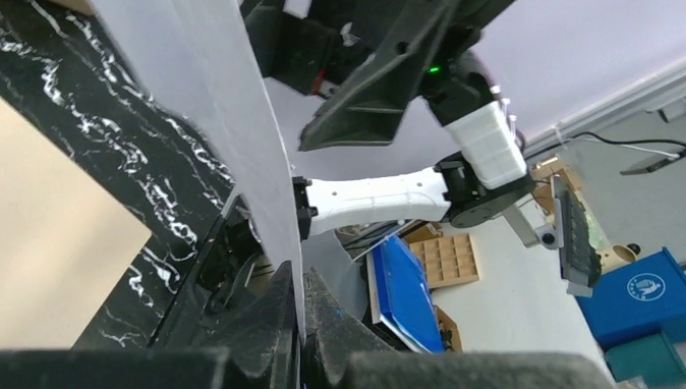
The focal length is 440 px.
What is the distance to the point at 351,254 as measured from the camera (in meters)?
0.94

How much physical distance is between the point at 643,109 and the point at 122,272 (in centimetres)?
80.7

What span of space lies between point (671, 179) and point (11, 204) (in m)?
3.53

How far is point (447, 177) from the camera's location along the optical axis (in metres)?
0.62

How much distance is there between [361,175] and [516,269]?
2.32 meters

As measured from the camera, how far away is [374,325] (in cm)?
82.7

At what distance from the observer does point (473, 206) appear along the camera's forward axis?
1.994ft

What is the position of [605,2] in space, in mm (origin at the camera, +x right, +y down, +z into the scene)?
(383, -281, 688)

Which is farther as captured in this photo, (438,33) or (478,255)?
(478,255)

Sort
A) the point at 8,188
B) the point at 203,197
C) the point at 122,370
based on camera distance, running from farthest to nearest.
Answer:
the point at 203,197 > the point at 8,188 > the point at 122,370

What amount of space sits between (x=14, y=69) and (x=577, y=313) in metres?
2.71

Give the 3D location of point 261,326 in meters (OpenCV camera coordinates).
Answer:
(-0.016, 0.026, 0.084)

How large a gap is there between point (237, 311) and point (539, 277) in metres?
2.57

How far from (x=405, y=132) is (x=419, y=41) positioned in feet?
1.89

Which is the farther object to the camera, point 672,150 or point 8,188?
point 672,150

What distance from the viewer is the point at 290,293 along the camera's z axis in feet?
0.35

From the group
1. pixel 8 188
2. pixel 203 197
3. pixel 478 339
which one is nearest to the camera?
pixel 8 188

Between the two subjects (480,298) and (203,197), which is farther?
(480,298)

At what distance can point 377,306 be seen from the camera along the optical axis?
85.1cm

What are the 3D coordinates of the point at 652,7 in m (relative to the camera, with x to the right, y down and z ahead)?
(0.451, -0.272, 0.690)

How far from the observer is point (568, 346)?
2.37 metres

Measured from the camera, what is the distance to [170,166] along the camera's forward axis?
2.024 feet

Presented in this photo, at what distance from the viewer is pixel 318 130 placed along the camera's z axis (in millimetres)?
246
